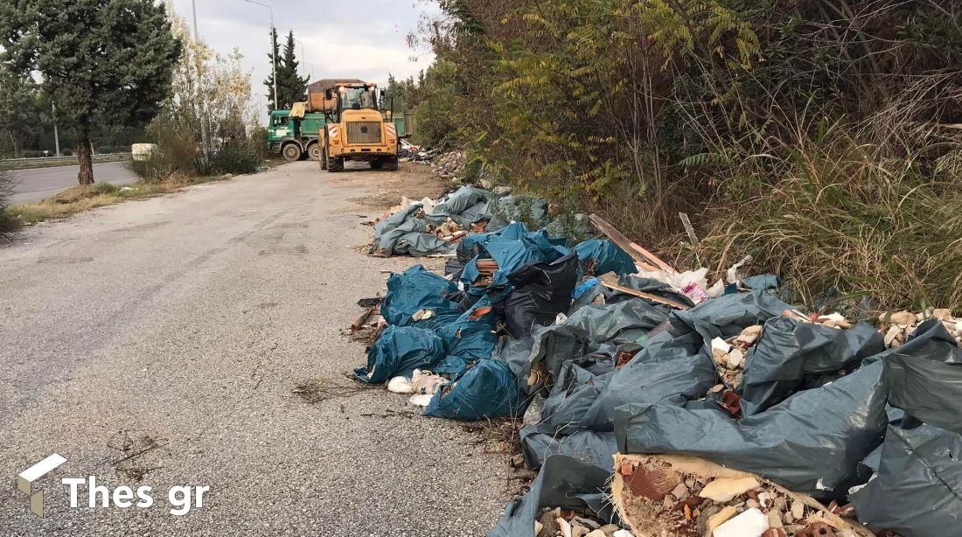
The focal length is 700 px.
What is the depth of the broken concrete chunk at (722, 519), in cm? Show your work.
Opposite edges: (703, 536), (736, 507)
Actual size ≈ 13.8 cm
Size in pixels = √((736 − 703)² + (536 − 507)²) = 44 px
Distance = focal length × actual size ÷ size in pixels = 700 × 13.8 ÷ 44 = 219.5 cm
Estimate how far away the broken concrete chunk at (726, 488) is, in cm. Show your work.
Opposite edges: (701, 491), (758, 487)
Actual size ≈ 18.9 cm
Size in pixels = √((758 − 701)² + (491 − 487)²) = 57 px
Distance = focal length × actual size ÷ size in pixels = 700 × 18.9 ÷ 57 = 232.1 cm
